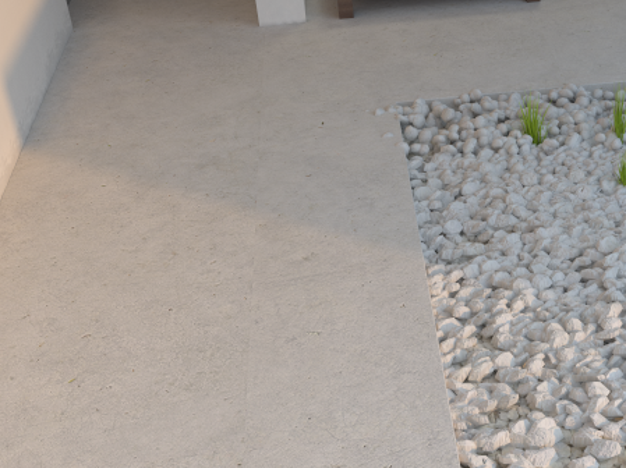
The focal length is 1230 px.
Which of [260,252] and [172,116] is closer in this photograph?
[260,252]

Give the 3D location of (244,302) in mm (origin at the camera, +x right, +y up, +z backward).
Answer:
(-152, -156, -2810)

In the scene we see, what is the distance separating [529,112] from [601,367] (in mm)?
1111

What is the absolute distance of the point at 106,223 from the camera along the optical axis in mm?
3236

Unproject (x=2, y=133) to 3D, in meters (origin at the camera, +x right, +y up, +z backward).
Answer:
(-0.83, 0.26, -3.54)

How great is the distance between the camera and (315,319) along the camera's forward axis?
2713 mm

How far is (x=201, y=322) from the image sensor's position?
109 inches

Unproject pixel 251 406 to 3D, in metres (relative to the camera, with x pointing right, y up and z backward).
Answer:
(-0.12, -0.34, -2.45)

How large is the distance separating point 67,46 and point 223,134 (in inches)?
40.8

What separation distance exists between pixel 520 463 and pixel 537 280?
63cm

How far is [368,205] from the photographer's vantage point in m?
3.17

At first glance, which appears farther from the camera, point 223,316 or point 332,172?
point 332,172

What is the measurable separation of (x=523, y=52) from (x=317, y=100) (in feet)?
2.31

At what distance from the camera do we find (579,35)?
13.4 ft

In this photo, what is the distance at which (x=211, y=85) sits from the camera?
158 inches

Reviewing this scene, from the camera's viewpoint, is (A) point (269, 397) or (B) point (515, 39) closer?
(A) point (269, 397)

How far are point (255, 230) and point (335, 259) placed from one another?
0.88 ft

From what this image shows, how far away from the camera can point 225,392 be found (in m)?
2.50

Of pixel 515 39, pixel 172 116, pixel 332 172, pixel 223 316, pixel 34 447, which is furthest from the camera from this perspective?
pixel 515 39

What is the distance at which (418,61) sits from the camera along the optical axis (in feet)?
13.2

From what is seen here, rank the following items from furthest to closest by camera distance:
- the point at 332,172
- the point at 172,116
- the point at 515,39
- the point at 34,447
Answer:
1. the point at 515,39
2. the point at 172,116
3. the point at 332,172
4. the point at 34,447

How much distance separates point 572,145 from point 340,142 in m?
0.64

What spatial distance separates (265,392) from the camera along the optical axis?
8.17 feet
